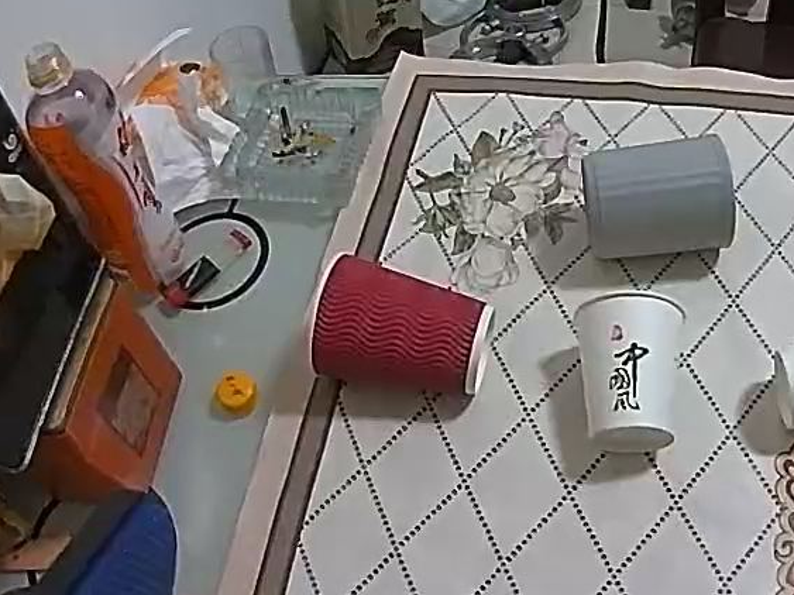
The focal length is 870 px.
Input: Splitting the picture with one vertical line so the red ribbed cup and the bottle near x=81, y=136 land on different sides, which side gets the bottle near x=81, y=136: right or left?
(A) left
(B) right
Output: A
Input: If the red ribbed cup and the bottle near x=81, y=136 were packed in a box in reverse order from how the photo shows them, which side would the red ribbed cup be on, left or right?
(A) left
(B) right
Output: A
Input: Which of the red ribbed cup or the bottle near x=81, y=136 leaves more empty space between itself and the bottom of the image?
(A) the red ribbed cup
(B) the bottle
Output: B
